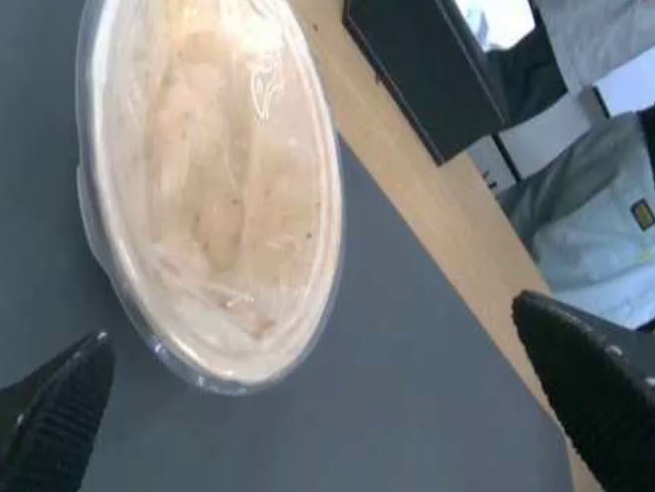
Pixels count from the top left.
checking depth order, the spot at pixel (308, 292) or the spot at pixel (618, 38) nearer the camera?
the spot at pixel (308, 292)
how far away is the spot at pixel (618, 38) from the spot at pixel (649, 400)
1301mm
What's the depth to the spot at pixel (391, 311)?
433mm
Looking at this photo, what's the depth of the spot at pixel (413, 39)?
536mm
